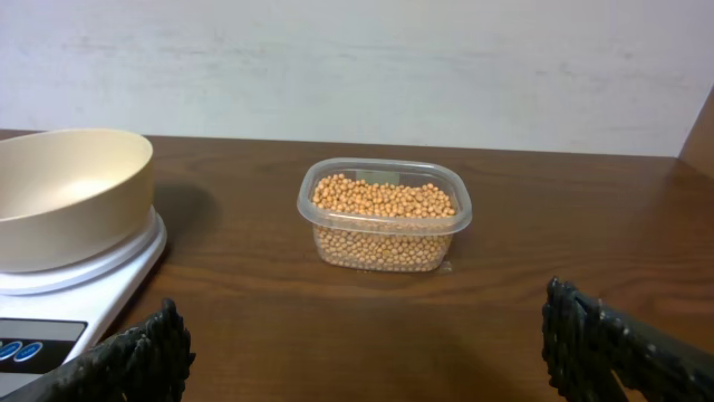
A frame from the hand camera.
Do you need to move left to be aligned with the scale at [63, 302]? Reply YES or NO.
YES
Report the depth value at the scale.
27.7 cm
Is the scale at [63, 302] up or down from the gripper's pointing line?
down
